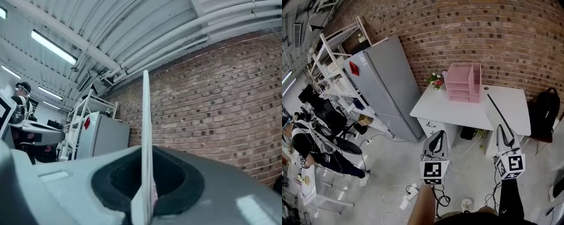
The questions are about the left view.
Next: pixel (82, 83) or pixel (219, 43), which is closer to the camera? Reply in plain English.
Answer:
The nearer one is pixel (219, 43).
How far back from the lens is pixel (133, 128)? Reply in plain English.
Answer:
Estimated at 147 cm.
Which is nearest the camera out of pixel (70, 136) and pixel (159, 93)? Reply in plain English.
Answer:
Pixel (159, 93) is in front.
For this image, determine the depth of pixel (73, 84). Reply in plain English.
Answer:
That's 306 cm.
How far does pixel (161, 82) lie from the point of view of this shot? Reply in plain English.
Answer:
Somewhere near 138 cm.
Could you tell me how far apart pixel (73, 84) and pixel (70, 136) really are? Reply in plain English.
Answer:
Around 232 cm.
